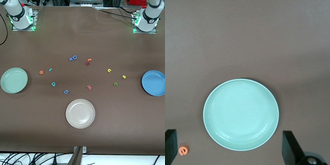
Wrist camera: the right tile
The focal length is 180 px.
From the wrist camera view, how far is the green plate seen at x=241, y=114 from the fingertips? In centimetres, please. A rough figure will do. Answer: around 33 cm
